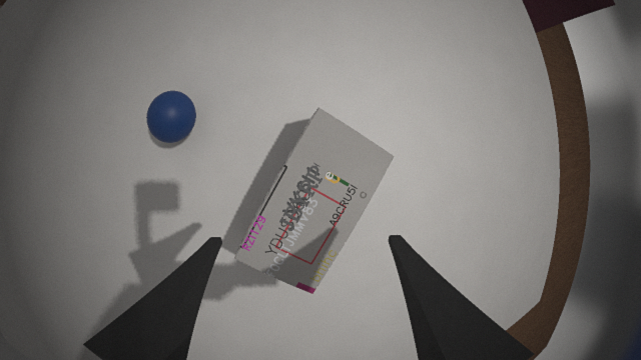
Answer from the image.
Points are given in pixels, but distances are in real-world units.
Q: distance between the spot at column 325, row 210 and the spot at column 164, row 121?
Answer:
13.4 cm.
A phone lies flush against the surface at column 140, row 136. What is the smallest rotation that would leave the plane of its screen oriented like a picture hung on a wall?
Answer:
90°.
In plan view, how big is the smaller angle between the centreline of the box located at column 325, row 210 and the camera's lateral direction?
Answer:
60°.
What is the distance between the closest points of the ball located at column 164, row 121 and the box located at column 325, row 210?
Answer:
8.0 cm.
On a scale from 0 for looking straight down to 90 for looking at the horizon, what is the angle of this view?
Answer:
11°.
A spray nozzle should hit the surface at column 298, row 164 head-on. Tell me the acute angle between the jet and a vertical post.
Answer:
0°.
